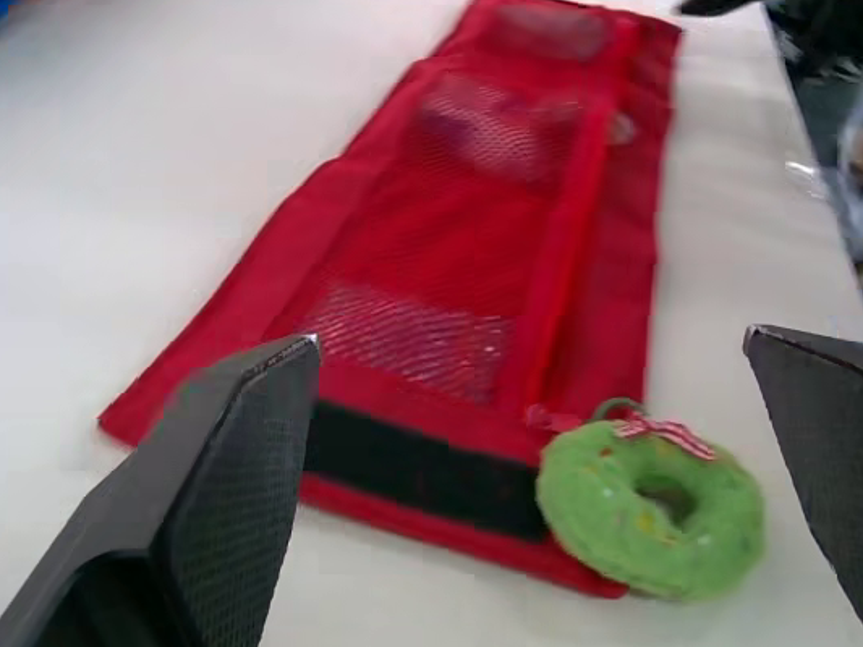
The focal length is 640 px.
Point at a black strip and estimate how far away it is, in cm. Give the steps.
Location: (425, 468)
Edges: (418, 510), (440, 441)
Apparent span = √((440 − 418)² + (510 − 441)²) = 72 px
Real span ≈ 2.4 cm
Distance = focal length × real span / apparent span = 640 × 2.4 / 72 = 21.3 cm
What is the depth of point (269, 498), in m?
0.078
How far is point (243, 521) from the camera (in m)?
0.071
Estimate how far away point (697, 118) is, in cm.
41.9
